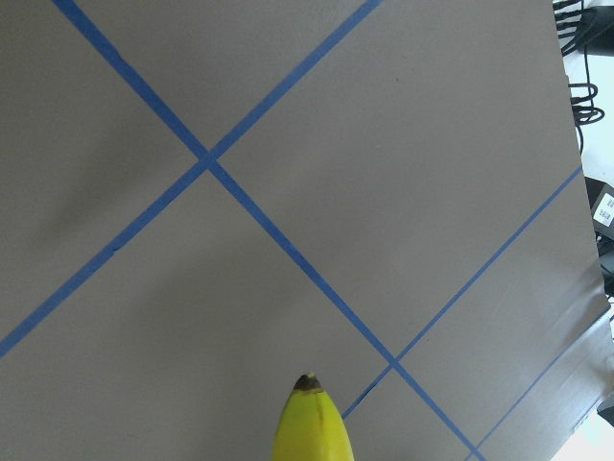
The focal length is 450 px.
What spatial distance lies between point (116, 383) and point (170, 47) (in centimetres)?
29.0

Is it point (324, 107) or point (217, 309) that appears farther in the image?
point (217, 309)

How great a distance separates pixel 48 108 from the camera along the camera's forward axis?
294mm

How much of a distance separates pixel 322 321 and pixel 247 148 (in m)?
0.224

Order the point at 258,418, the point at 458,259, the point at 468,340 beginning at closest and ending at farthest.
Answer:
the point at 258,418 → the point at 458,259 → the point at 468,340

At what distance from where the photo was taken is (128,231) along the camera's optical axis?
35.3 cm

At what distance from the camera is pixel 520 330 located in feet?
2.460

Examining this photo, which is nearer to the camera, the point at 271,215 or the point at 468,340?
the point at 271,215

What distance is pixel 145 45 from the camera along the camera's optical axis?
1.011ft

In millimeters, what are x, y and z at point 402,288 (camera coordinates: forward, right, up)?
(551, 118, -70)

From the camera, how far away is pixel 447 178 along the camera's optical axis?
0.513 meters

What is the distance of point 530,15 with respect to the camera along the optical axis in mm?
479

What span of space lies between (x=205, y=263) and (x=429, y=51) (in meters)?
0.293

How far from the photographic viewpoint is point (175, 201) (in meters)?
0.362

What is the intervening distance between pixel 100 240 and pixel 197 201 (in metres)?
0.080

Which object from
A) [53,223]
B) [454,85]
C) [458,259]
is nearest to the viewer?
[53,223]

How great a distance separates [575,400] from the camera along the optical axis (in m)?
1.019

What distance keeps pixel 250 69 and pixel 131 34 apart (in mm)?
90

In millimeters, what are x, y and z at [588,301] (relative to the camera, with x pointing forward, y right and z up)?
(841, 534, -130)

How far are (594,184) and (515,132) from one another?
36.4 centimetres

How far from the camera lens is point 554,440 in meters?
1.057

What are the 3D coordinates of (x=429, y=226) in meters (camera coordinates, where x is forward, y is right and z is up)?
(0.531, 0.146, 0.007)

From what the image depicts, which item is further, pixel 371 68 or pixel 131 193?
pixel 371 68
